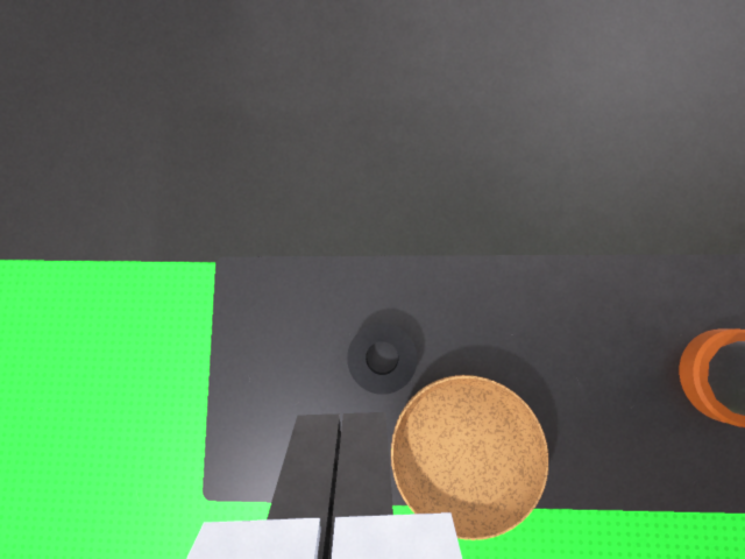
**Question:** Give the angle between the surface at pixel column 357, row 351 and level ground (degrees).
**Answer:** 0°

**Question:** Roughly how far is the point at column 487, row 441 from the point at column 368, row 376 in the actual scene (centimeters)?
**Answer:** 13.1 centimetres

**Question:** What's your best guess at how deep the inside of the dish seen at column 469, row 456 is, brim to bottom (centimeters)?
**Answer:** 3.0 centimetres

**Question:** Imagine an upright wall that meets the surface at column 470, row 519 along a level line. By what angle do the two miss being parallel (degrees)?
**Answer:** 26°

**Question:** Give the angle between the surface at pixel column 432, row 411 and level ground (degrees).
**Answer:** 0°

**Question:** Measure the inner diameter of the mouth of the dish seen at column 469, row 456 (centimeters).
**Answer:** 13.5 centimetres

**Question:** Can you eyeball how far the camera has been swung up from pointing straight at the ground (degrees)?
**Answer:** 8°

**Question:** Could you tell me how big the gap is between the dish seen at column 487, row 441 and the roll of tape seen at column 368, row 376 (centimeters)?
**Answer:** 1.2 centimetres

